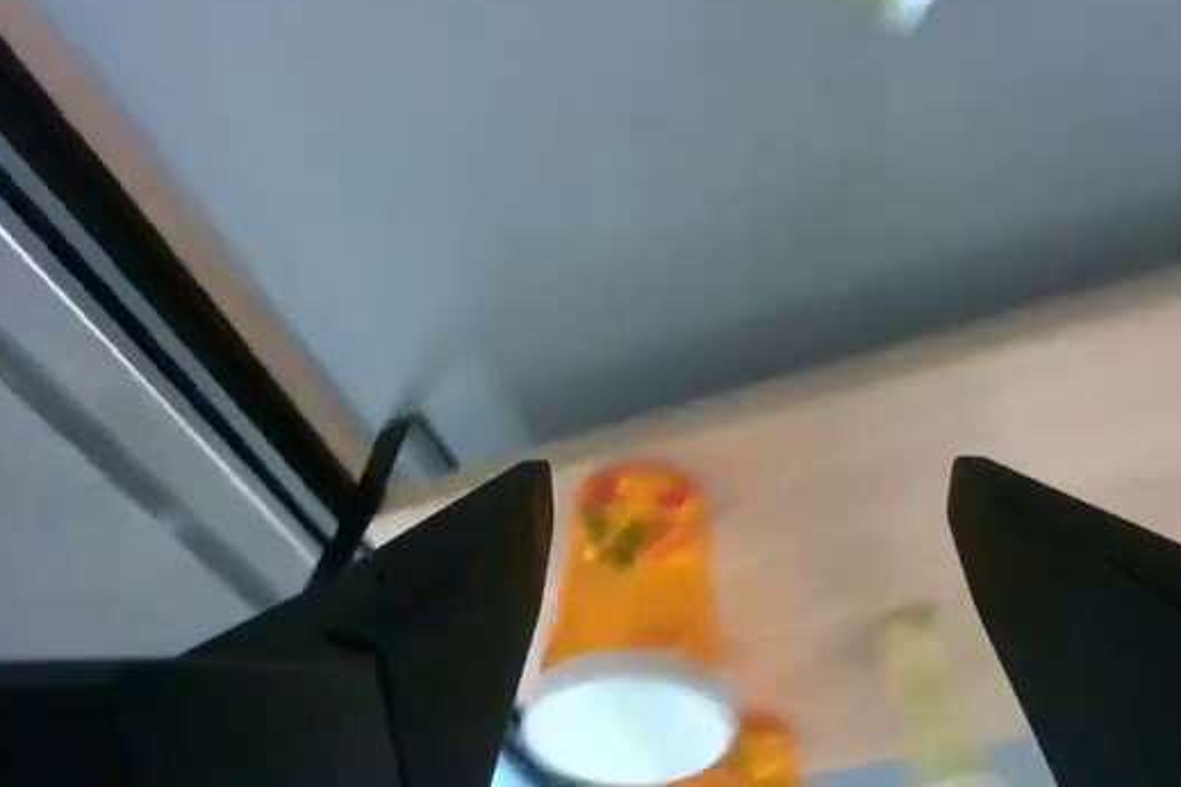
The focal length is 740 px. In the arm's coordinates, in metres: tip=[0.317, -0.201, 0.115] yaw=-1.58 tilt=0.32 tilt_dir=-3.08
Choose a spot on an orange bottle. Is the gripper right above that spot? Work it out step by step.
Orange bottle: at (629, 617)
Where the gripper would land: (730, 170)
Gap right in the picture: about -0.026 m
Gap up in the picture: about -0.069 m
Picture right, in the arm's axes = (cos(yaw), sin(yaw)) = (cos(-1.58), sin(-1.58)) = (-0.009, -1.000)
Picture up, in the arm's axes = (-sin(yaw), cos(yaw)) = (1.000, -0.009)
Move = gap right * picture right + gap up * picture up = -0.026 * (-0.009, -1.000) + (-0.069) * (1.000, -0.009) = (-0.069, 0.027) m
New position = tip + move = (0.317, -0.201) + (-0.069, 0.027) = (0.248, -0.174) m
Length of the move = sqrt((-0.069)^2 + 0.027^2) = 0.074 m
Lined up (within 0.02 m)? 0.074 >= 0.02, so no
